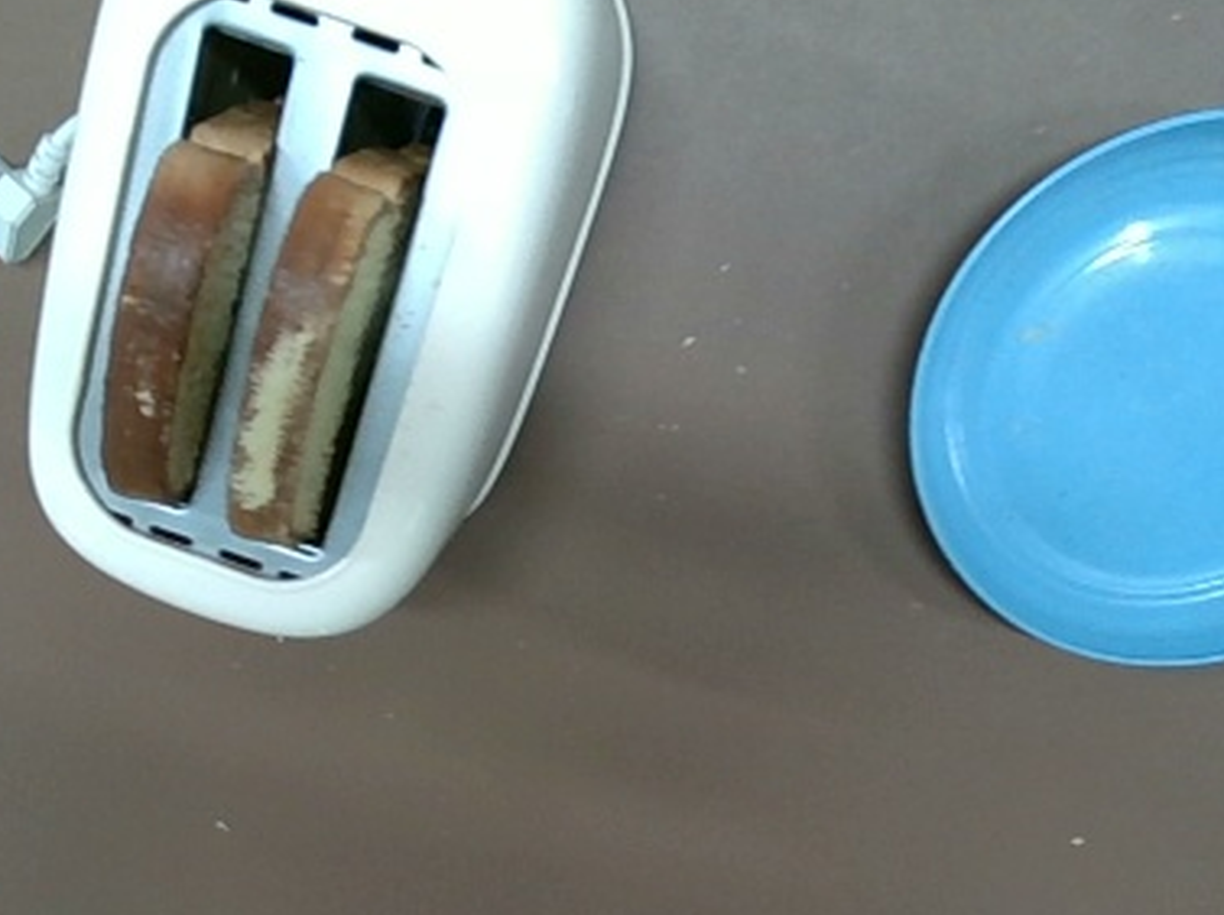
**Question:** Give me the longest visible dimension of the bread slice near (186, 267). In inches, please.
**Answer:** 4.1 inches

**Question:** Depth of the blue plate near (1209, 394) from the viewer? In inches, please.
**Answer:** 18.1 inches

